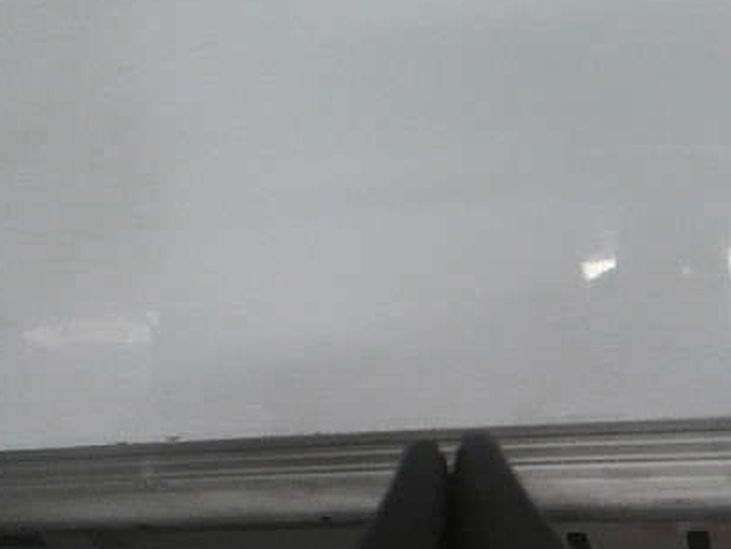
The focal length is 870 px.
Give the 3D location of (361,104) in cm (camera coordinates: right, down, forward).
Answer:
(-0.1, -3.7, 19.0)

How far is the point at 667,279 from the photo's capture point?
0.171 meters

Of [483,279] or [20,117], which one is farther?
[20,117]

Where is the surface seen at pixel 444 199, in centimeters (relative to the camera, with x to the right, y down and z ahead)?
(1.7, -1.6, 18.6)

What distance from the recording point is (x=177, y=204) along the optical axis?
0.207 m

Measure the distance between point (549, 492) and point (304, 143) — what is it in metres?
0.091

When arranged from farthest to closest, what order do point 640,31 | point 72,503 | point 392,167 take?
1. point 72,503
2. point 392,167
3. point 640,31

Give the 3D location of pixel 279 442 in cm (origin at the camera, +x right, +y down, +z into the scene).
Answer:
(-1.9, 3.8, 20.0)

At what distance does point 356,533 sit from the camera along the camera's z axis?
0.198 m

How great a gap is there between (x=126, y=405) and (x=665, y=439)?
0.411 feet

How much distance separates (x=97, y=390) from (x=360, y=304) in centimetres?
7.1

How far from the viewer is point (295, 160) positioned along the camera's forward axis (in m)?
0.196

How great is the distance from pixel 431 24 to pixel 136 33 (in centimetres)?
6.9

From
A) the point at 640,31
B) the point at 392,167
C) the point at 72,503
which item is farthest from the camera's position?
the point at 72,503

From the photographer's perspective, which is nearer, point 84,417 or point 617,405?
point 617,405

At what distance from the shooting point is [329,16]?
19.0 centimetres

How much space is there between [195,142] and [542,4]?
83 millimetres

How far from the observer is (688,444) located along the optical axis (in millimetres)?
168

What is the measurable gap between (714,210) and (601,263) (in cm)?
2.4

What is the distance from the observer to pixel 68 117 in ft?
0.700

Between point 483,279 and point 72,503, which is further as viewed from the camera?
point 72,503

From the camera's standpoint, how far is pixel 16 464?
226mm

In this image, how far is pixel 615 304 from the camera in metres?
0.175
